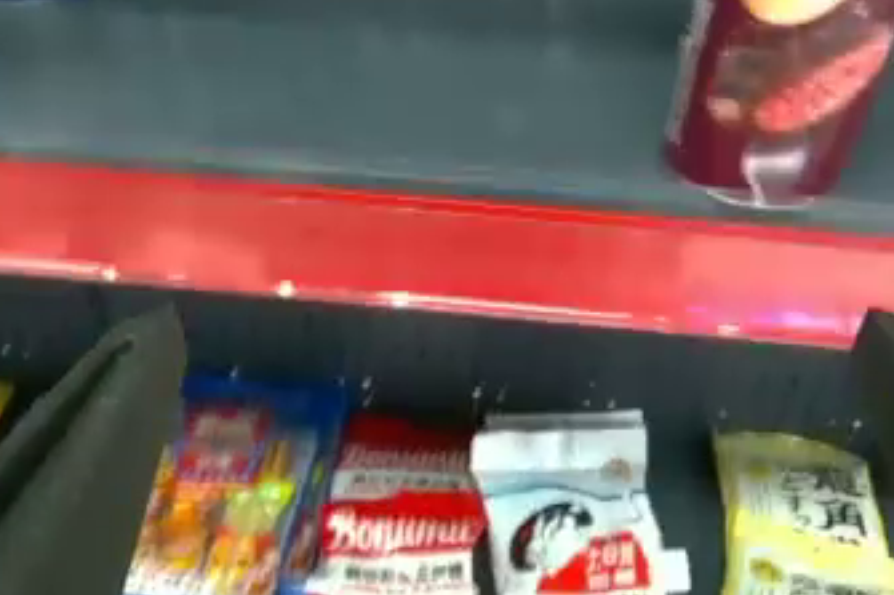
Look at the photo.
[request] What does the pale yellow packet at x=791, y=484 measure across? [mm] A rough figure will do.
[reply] 126
